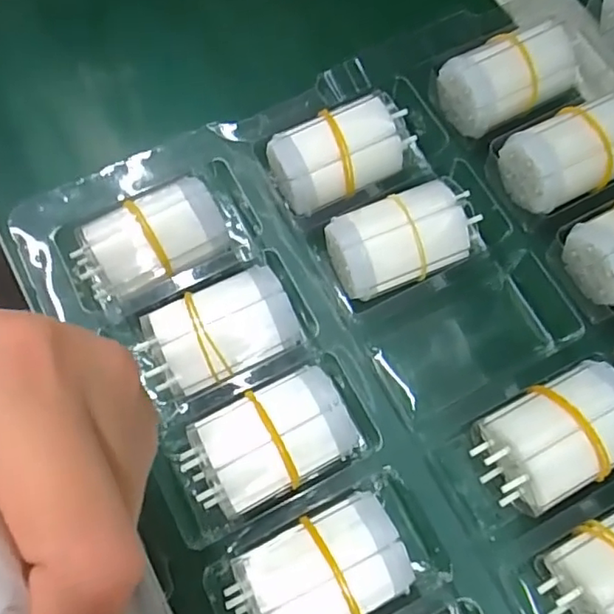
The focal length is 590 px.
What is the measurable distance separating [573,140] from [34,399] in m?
0.246

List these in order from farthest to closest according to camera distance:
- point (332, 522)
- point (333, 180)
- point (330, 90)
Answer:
1. point (330, 90)
2. point (333, 180)
3. point (332, 522)

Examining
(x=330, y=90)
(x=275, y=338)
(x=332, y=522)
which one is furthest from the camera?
(x=330, y=90)

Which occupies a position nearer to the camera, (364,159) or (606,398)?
(606,398)

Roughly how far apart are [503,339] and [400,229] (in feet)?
0.236

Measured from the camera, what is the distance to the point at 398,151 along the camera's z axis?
0.273m

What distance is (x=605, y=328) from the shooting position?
26.6cm

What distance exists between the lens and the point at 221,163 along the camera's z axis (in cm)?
28.0

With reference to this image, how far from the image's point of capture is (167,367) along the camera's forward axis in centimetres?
23.0

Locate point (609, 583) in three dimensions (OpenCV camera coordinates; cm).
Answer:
(10.5, 9.6, 20.3)

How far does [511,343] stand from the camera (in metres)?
0.268

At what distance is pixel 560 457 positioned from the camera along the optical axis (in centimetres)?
21.7

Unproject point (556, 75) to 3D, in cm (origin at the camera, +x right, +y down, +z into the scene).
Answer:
(12.0, -11.1, 28.3)

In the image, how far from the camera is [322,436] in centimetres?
22.4

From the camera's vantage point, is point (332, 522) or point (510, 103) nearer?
point (332, 522)

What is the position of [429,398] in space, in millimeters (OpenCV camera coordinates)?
(55, 41, 265)

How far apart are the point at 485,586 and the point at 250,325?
0.143 metres

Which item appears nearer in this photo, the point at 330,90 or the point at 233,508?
the point at 233,508

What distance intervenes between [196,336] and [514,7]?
0.808 ft

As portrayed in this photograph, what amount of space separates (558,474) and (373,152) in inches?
6.13

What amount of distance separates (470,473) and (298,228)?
13.8 cm

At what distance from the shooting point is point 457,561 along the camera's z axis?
0.803 feet

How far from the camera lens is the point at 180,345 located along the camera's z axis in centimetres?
23.2
